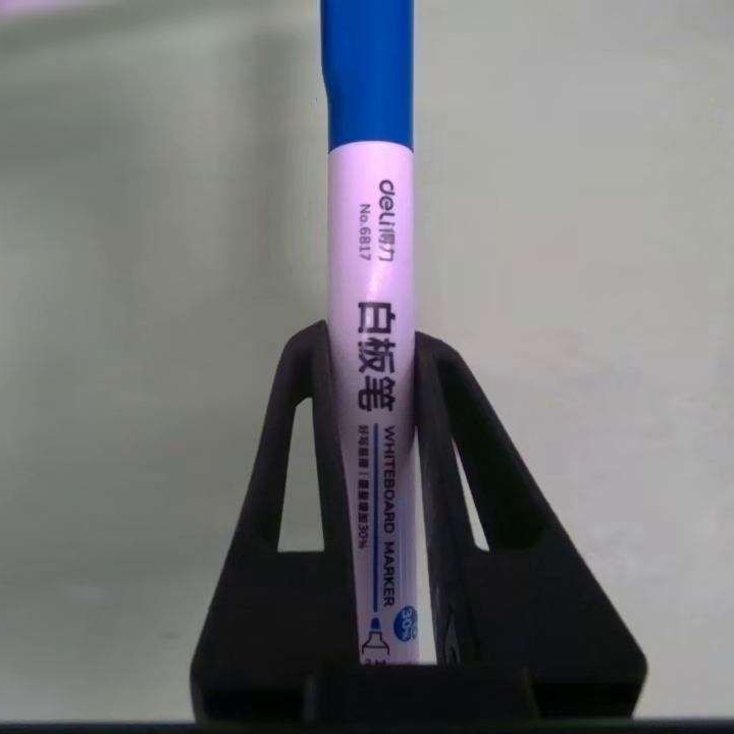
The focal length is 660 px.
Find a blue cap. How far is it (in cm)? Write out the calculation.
Location: (364, 110)
Edges: (323, 74), (412, 74)
Size in the image = 412 - 323 = 89 px
Physical size ~ 1.7 cm
Distance from the camera = focal length * physical size / size in the image = 660 * 1.7 / 89 = 12.6 cm
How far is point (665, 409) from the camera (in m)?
0.176
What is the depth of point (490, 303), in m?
0.181
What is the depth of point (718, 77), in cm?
17.8
